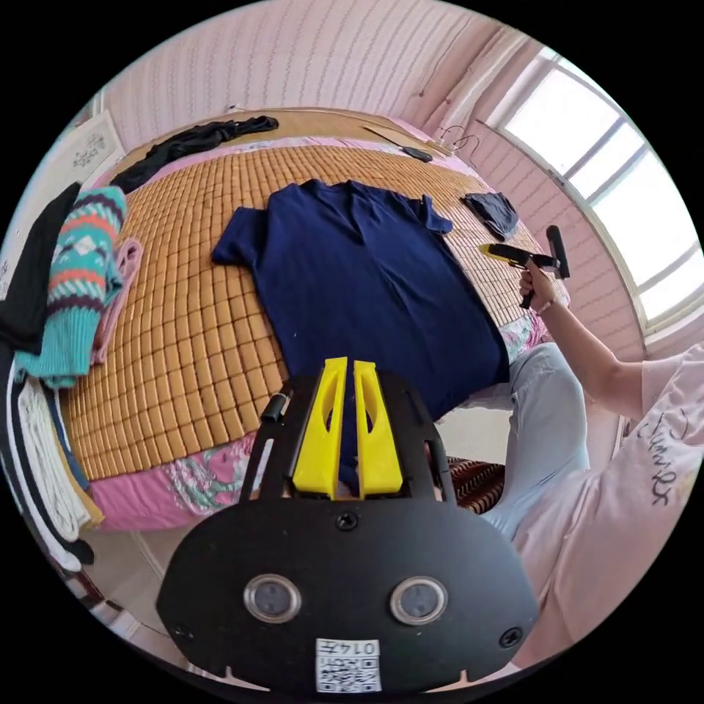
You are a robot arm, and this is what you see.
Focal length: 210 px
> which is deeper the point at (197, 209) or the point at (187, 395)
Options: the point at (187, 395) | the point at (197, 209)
the point at (197, 209)
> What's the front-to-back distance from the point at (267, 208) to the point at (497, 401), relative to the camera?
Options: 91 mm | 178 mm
178 mm
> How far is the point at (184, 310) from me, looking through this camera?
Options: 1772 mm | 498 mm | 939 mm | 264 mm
264 mm
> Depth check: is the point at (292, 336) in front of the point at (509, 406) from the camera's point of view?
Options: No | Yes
Yes
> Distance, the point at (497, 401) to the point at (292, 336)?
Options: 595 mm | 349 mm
595 mm
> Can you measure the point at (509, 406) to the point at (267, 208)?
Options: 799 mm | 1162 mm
799 mm
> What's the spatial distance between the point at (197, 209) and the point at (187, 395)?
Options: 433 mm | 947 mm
433 mm
